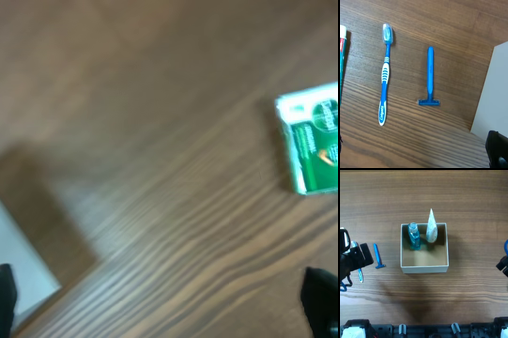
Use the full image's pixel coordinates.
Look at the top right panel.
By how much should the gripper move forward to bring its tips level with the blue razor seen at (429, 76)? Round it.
20 centimetres
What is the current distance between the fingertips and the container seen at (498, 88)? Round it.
22 centimetres
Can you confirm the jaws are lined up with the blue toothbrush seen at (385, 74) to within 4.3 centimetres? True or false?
False
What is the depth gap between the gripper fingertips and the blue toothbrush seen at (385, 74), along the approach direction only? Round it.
19 centimetres
